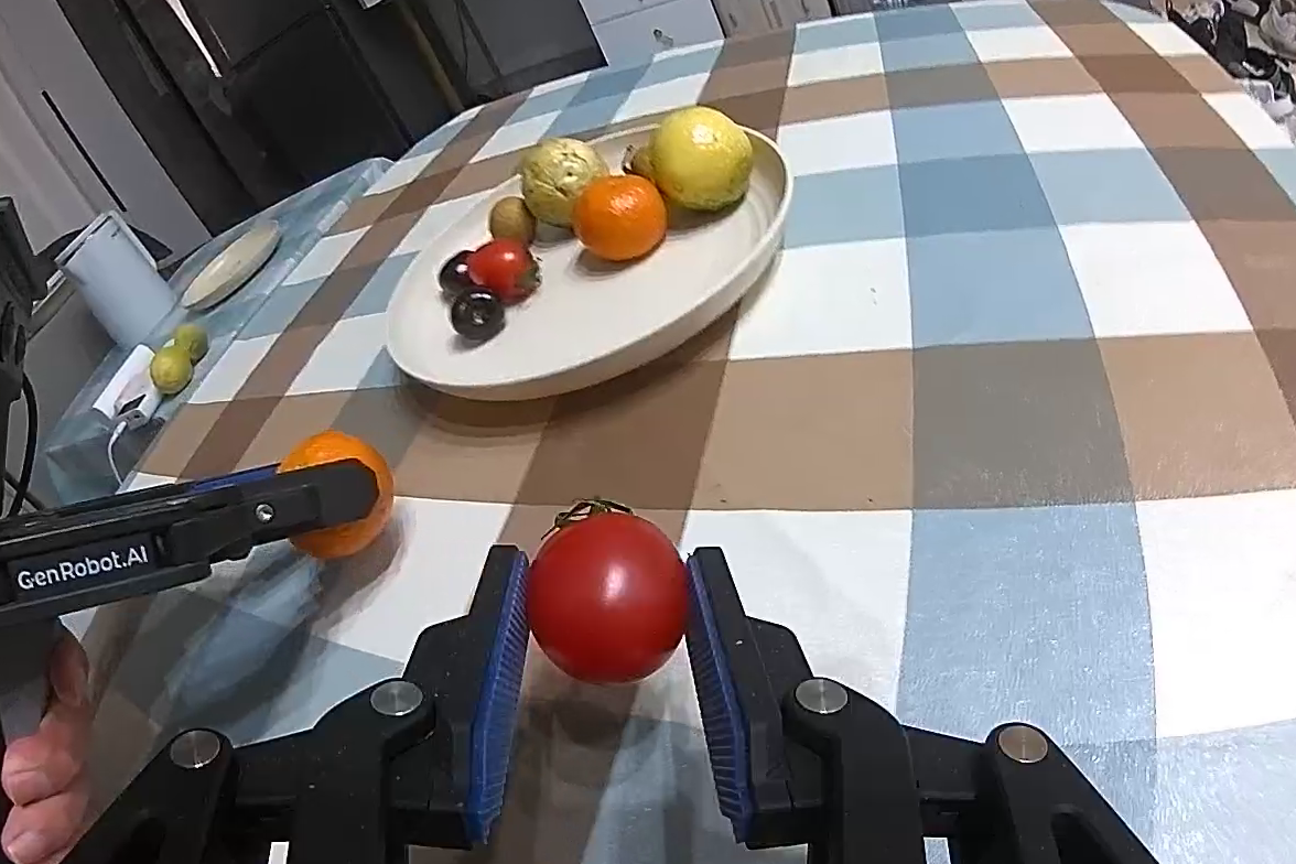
0.03 m of clearance, enough for the orange located at [617, 217]?

No.

How much distance lies between the orange located at [617, 217] and the cream plate located at [238, 261], point to point? Report lengths in meters.

0.973 m.

Could you estimate how far the cream plate located at [238, 261] is from the camera? Report lengths in meters.

1.041 m.

depth of the orange located at [617, 217]
Report lengths in meters.

0.329 m.

